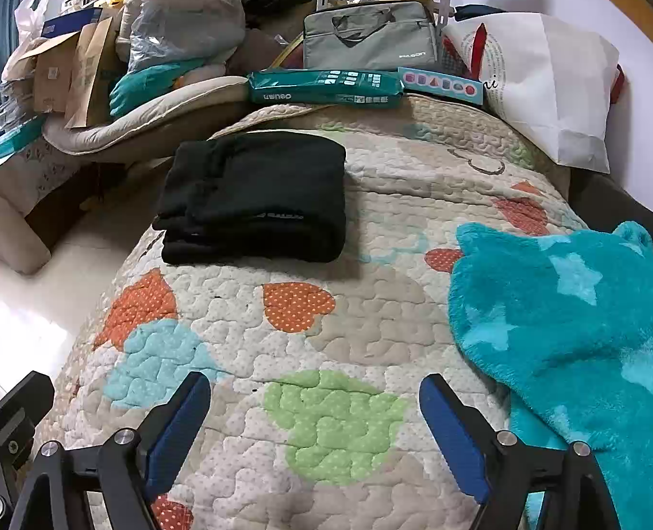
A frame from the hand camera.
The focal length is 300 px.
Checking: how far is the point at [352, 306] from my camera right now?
about 253 millimetres

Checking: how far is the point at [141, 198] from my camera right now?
about 1061 millimetres

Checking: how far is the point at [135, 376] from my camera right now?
about 182 millimetres

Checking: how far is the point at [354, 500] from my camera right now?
about 132 millimetres

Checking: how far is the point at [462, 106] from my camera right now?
about 573 millimetres

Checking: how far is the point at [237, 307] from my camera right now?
about 238 millimetres

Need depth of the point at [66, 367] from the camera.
about 195 millimetres

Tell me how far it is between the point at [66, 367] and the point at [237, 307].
about 199 millimetres

